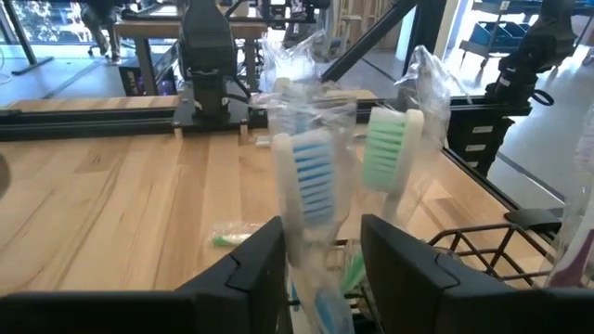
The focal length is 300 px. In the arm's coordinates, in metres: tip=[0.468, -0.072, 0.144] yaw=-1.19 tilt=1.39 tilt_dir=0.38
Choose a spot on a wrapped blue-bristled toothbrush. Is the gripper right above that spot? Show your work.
Wrapped blue-bristled toothbrush: at (311, 186)
Where the gripper would land: (326, 222)
Offset right in the picture ~ -0.006 m
Offset up in the picture ~ 0.000 m
Picture right, in the arm's axes = (cos(yaw), sin(yaw)) = (cos(-1.19), sin(-1.19)) = (0.372, -0.928)
Picture up, in the arm's axes = (-sin(yaw), cos(yaw)) = (0.928, 0.372)
Move = offset right * picture right + offset up * picture up = -0.006 * (0.372, -0.928) + 0.000 * (0.928, 0.372) = (-0.002, 0.006) m
Target = tip + move = (0.468, -0.072) + (-0.002, 0.006) = (0.466, -0.066) m
Distance to move = sqrt((-0.002)**2 + 0.006**2) = 0.006 m
Lined up (within 0.02 m)? 0.006 < 0.02, so yes
